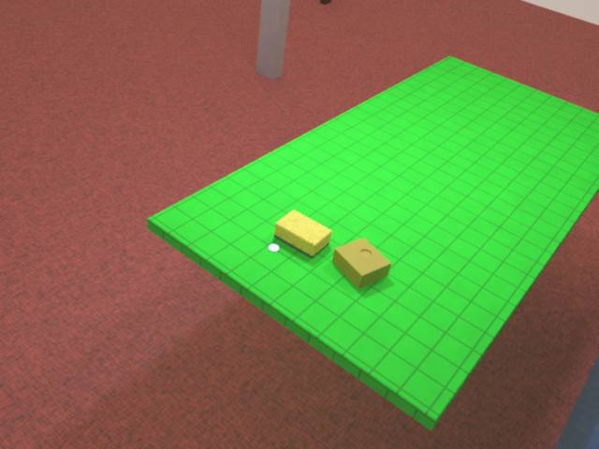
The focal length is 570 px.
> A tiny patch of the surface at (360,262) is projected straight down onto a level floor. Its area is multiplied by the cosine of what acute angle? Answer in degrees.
approx. 1 deg
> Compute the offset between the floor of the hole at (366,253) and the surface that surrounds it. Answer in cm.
approx. 0.3 centimeters
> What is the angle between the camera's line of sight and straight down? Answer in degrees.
approx. 51 deg
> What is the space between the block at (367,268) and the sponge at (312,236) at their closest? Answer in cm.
approx. 3.2 centimeters
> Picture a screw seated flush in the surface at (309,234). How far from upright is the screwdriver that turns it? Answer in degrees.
approx. 0 deg
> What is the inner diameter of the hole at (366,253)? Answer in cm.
approx. 2.4 centimeters
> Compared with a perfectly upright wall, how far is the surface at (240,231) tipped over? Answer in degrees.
approx. 90 deg
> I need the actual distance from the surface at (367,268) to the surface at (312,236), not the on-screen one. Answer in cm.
approx. 12.8 centimeters
